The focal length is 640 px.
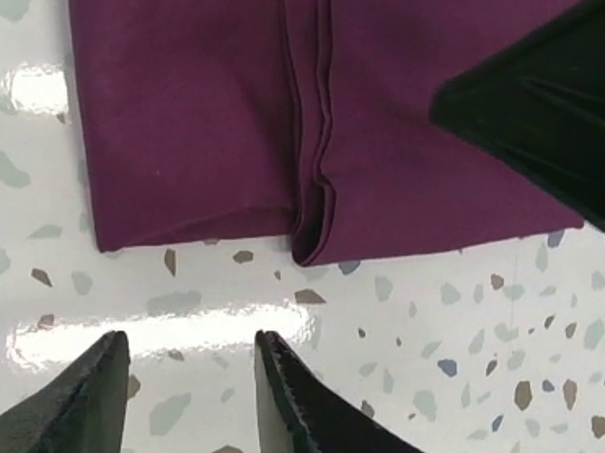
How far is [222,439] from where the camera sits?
30.7cm

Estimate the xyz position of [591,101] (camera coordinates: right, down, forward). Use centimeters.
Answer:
(7.5, -3.3, 17.6)

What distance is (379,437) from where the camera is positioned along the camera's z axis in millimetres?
86

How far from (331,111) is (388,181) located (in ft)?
0.16

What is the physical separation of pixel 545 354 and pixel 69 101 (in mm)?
316

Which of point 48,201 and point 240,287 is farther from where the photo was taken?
point 240,287

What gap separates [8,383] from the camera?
256 millimetres

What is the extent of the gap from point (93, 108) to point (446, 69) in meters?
0.17

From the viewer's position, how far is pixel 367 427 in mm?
90

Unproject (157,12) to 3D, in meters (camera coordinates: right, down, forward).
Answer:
(-0.058, -0.085, 0.247)

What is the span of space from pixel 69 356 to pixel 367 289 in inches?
6.07

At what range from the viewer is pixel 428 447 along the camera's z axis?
37.1cm

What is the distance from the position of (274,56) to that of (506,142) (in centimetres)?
11.5

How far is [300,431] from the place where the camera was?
0.09m

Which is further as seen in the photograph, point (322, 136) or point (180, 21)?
point (322, 136)

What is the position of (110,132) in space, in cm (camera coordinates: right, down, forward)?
(-7.7, -3.7, 24.7)

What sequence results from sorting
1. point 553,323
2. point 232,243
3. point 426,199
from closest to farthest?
point 232,243
point 426,199
point 553,323

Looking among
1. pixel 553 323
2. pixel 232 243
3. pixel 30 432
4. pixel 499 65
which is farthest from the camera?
pixel 553 323

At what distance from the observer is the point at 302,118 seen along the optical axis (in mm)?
274

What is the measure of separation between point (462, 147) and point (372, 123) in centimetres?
5.9

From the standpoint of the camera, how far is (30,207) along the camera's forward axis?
0.25m

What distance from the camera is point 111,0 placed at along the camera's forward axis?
23.7 centimetres

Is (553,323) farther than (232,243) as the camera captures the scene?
Yes
